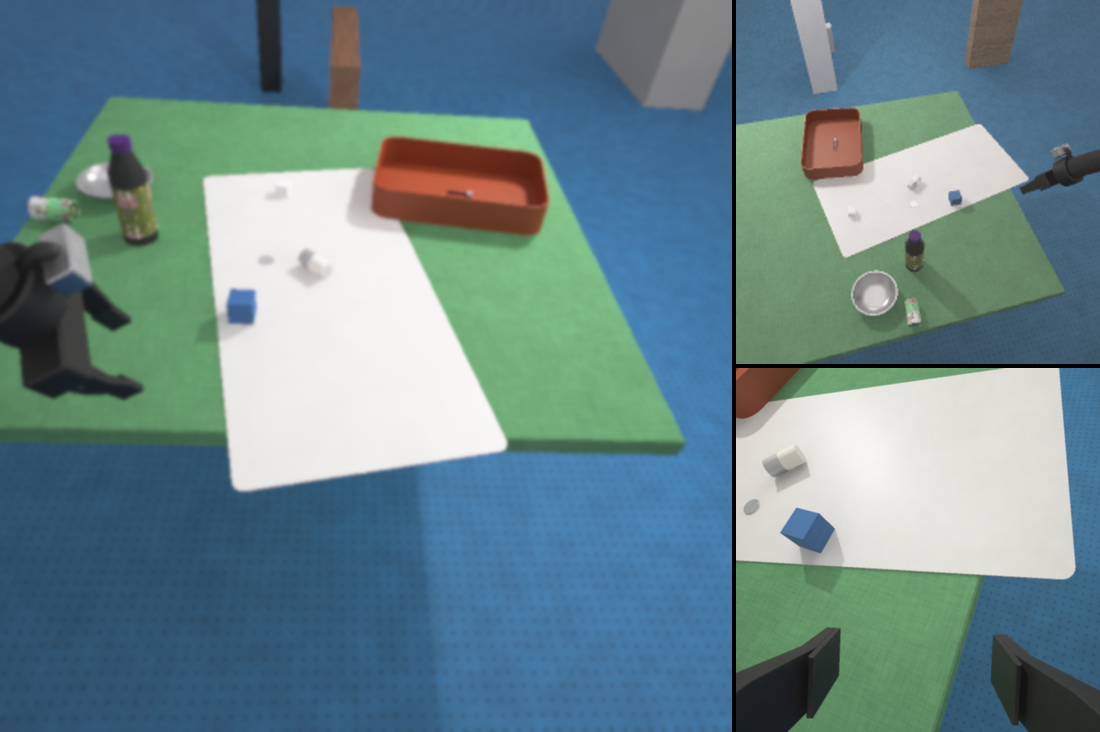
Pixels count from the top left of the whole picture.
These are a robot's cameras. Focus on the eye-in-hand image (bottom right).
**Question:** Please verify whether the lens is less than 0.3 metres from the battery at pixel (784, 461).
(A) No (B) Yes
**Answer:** (A)

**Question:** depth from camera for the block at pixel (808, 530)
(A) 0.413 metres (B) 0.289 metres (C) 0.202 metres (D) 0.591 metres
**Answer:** (B)

